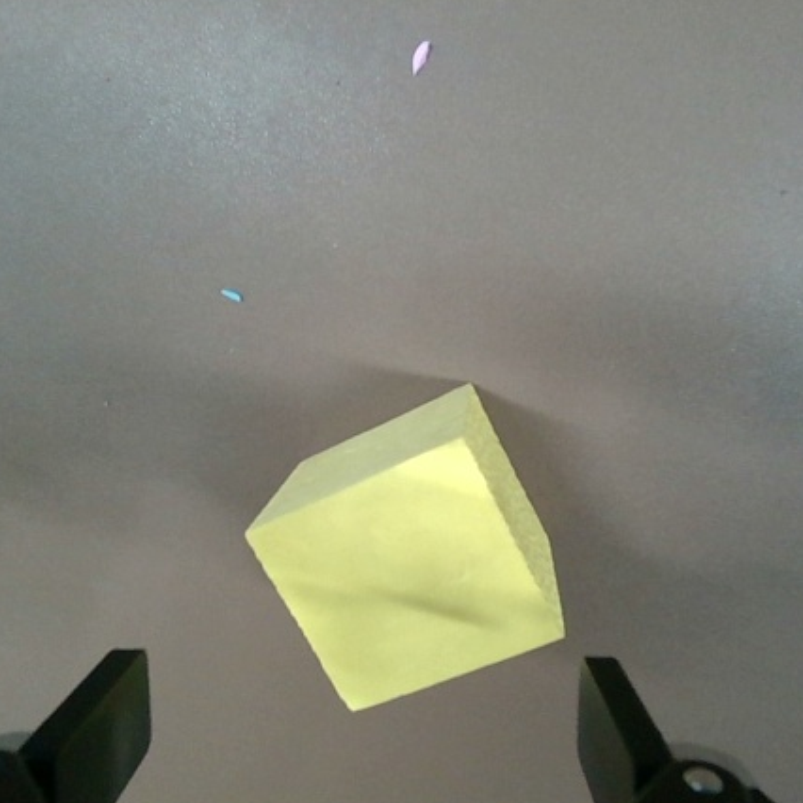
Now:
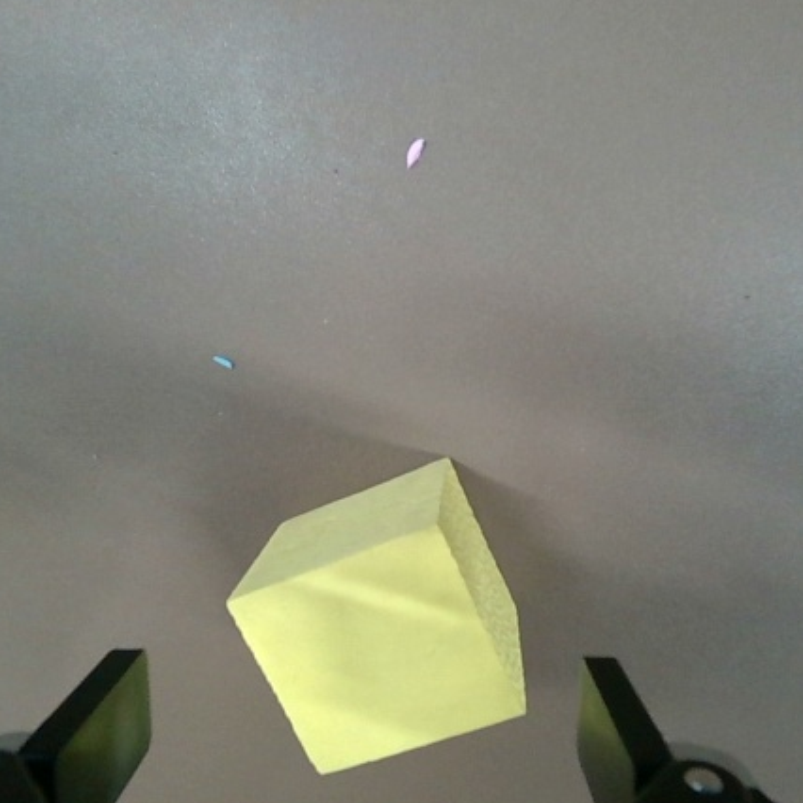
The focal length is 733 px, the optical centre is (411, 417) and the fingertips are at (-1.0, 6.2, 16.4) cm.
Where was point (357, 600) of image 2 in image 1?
[381, 525]
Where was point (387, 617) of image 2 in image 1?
[414, 543]
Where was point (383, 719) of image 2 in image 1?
[414, 650]
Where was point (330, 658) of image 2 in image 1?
[356, 589]
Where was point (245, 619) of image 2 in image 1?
[266, 550]
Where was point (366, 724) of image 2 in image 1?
[397, 656]
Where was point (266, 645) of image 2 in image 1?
[288, 577]
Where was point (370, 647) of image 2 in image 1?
[397, 576]
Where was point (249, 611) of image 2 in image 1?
[269, 542]
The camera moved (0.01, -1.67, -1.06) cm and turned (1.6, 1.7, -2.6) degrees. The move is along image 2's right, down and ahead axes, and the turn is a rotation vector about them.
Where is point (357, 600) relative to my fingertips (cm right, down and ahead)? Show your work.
Same point in image 1: (381, 525)
Lens distortion: small
Corrected for the turn = (381, 525) rotated by (-1.6, -1.7, 2.6) degrees = (354, 544)
Shift in y = 544 - 600 = -56 px
Pixels from centre = 544 - 417 = 127 px
Depth = (focal length · move down - pixels from centre · move ahead) / shift = (733 · (-1.67) - 127 · (-1.06)) / (-56) = (-1224.11 - (-134.62)) / (-56) = -1089.49 / (-56) = 19.5 cm
Right of the camera = (x - centre x) · depth / focal length = (357 - 411) · 19.5 / 733 = -1.4 cm
Down from the camera = (y - centre y) · depth / focal length = (600 - 417) · 19.5 / 733 = 4.9 cm
Offset = (right, down, depth) - fingertips = (-1.4, 4.9, 19.5) - (-1.0, 6.2, 16.4) = (-0.4, -1.3, 3.1) cm
Is that point where the fingertips would close? no
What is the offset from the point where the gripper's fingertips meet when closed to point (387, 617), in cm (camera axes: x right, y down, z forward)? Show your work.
Same point in image 1: (414, 543)
Lens distortion: small
Corrected for the turn = (414, 543) rotated by (-1.6, -1.7, 2.6) degrees = (386, 564)
Shift in y = 564 - 617 = -53 px
Pixels from centre = 564 - 417 = 147 px
Depth = (focal length · move down - pixels from centre · move ahead) / shift = (733 · (-1.67) - 147 · (-1.06)) / (-53) = (-1224.11 - (-155.82)) / (-53) = -1068.29 / (-53) = 20.2 cm
Right of the camera = (x - centre x) · depth / focal length = (387 - 411) · 20.2 / 733 = -0.7 cm
Down from the camera = (y - centre y) · depth / focal length = (617 - 417) · 20.2 / 733 = 5.5 cm
Offset = (right, down, depth) - fingertips = (-0.7, 5.5, 20.2) - (-1.0, 6.2, 16.4) = (0.3, -0.7, 3.8) cm
Is that point where the fingertips would close? no
